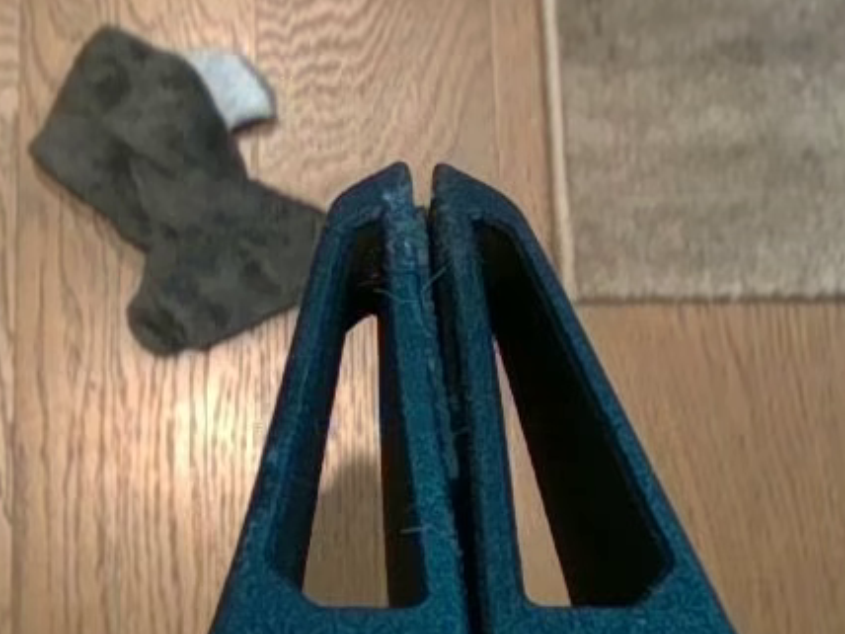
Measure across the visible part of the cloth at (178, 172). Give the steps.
Physical size ~ 17.3 cm
Edges: (96, 29), (264, 321)
Apparent size = sqrt((264 - 96)**2 + (321 - 29)**2) = 337 px
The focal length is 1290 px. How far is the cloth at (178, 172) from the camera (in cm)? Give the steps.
Distance = focal length * physical size / apparent size = 1290 * 17.3 / 337 = 66.2 cm
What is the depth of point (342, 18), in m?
0.701
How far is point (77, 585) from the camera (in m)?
0.657
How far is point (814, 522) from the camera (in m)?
0.668
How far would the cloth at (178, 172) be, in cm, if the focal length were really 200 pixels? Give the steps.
Distance = focal length * physical size / apparent size = 200 * 17.3 / 337 = 10.3 cm
